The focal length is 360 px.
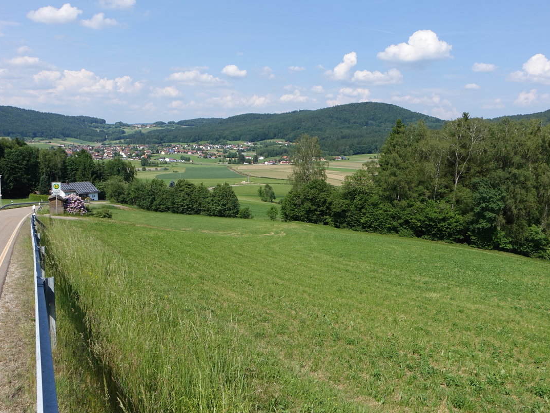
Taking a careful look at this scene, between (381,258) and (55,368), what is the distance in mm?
25067

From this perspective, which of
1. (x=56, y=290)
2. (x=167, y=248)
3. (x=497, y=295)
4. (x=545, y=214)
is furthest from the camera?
(x=545, y=214)

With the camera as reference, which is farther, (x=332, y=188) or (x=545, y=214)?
(x=332, y=188)

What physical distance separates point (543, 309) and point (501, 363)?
861 cm

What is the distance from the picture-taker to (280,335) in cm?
1127

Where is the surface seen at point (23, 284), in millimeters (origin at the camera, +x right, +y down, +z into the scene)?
(-6731, 2104, 9348)

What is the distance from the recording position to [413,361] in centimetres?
1008

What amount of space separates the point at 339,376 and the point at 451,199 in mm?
40318

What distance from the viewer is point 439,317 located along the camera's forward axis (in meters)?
14.5

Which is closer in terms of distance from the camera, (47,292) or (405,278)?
(47,292)

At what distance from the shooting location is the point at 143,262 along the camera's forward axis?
19.2 m

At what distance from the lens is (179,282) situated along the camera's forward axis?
52.8 feet

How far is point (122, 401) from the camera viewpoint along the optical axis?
15.5 ft

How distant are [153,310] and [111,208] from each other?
201 ft

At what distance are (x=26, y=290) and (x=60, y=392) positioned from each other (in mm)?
5889

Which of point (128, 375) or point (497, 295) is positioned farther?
point (497, 295)

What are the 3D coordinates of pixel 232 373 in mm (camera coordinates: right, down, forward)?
(-706, 2789, 5918)

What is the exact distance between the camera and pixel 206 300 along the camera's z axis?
548 inches

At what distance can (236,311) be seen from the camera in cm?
1316

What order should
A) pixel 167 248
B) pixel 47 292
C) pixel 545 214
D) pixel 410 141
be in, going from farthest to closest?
pixel 410 141
pixel 545 214
pixel 167 248
pixel 47 292

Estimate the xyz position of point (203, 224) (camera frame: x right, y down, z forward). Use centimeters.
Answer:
(-998, 260, 4975)

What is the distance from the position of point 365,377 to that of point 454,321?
7127 mm

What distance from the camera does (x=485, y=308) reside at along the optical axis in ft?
54.3
